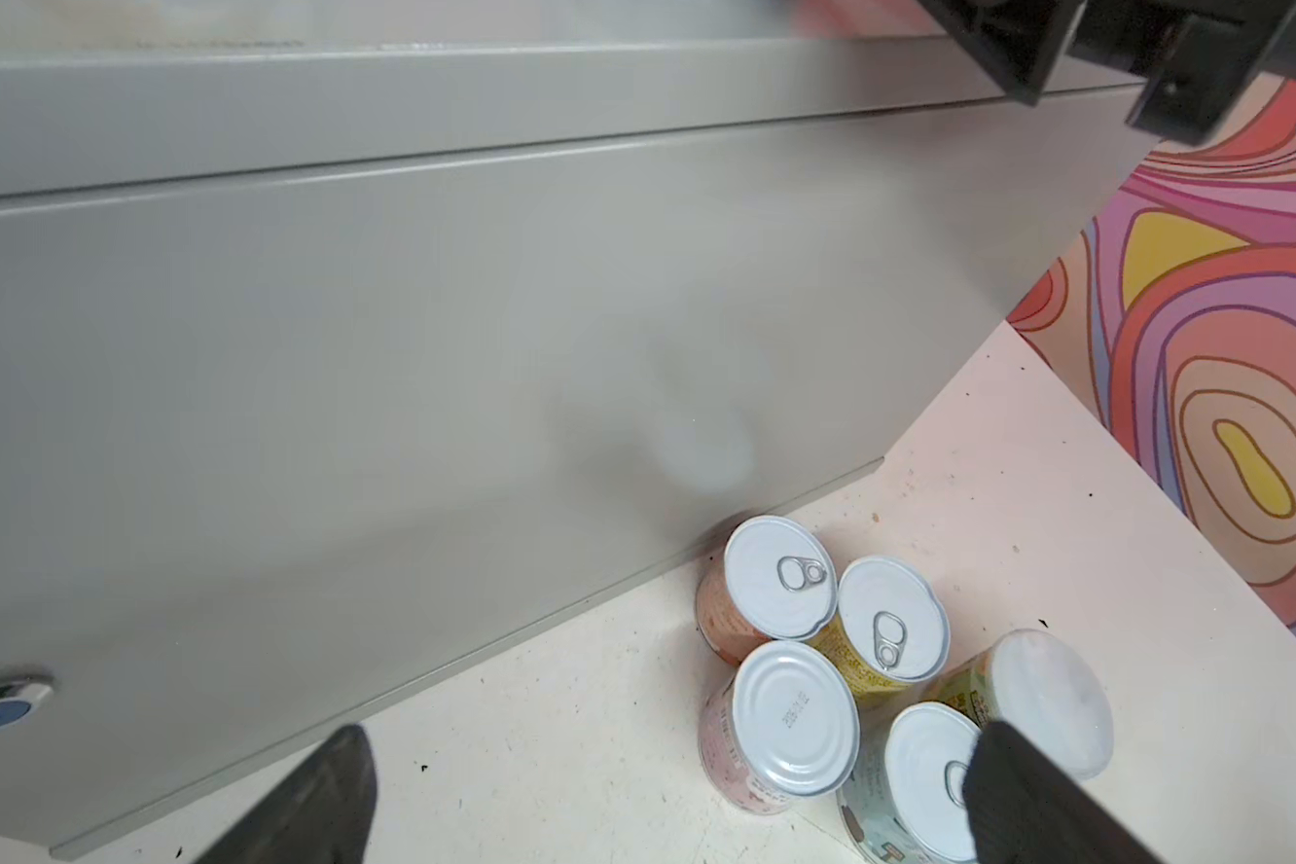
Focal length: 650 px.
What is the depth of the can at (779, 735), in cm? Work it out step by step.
Physical span ≈ 8.9 cm
Edges: (725, 795), (838, 673)
Span in pixels = √((838 − 725)² + (795 − 673)²) = 166 px
Distance from the camera = focal length × physical span / span in pixels = 650 × 8.9 / 166 = 34.8 cm
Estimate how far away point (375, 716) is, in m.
0.359
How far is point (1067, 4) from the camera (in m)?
0.111
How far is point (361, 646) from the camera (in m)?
0.290
